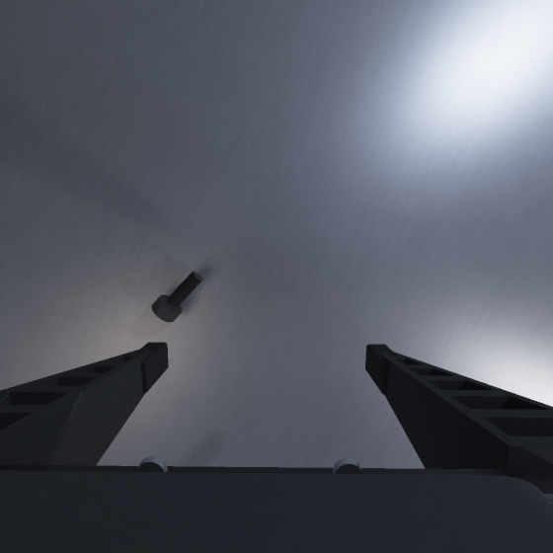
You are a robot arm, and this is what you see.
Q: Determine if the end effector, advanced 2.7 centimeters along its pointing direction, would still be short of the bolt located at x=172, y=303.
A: Yes
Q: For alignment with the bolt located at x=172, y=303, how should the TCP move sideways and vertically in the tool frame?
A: Left by 6.8 centimeters, then up by 1.2 centimeters
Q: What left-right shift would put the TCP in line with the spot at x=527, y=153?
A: Right by 18.3 centimeters
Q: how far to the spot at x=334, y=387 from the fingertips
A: 10.6 centimeters
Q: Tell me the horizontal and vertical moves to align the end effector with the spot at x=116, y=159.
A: Left by 10.8 centimeters, then up by 11.2 centimeters
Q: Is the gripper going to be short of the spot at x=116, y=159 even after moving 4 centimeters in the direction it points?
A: Yes
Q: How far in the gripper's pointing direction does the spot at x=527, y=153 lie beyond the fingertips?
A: 7.8 centimeters
